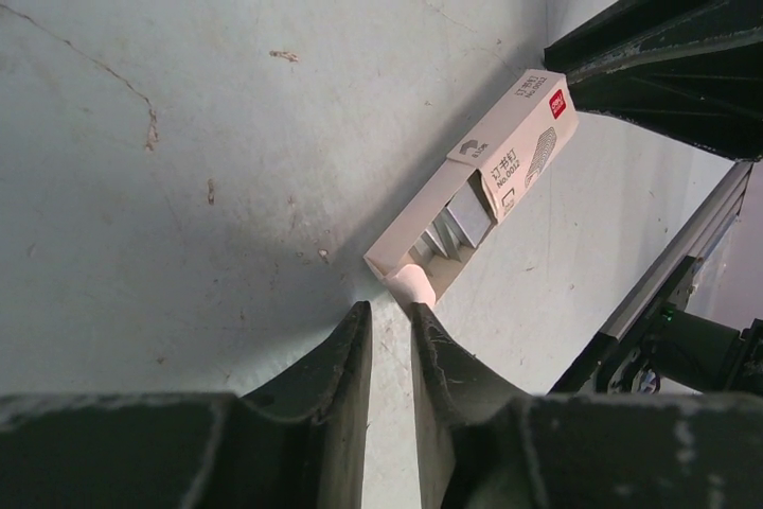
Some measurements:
| the box at x=496, y=163 aperture needed | 3.0cm |
| estimated depth of the box at x=496, y=163 | 15.3cm |
